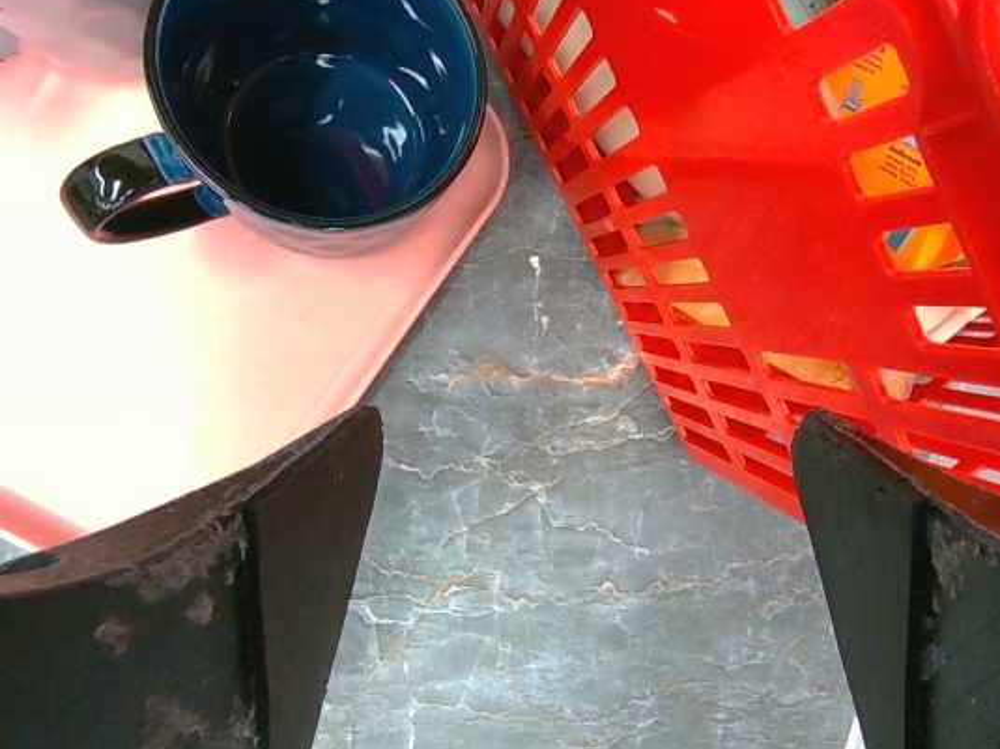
For the pink rectangular tray located at (169, 359) to be centred across the width of the image, it must move to the right.
The red basket located at (632, 19) sits, compared with the navy mug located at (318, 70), to the right in the photo.
the navy mug is the destination; in depth from the camera, the red basket located at (632, 19) goes farther
In this shot, the vertical image direction of the red basket located at (632, 19) with respect to the pink rectangular tray located at (169, 359) is up.
Vertical direction in the photo, the pink rectangular tray located at (169, 359) to the navy mug: up.
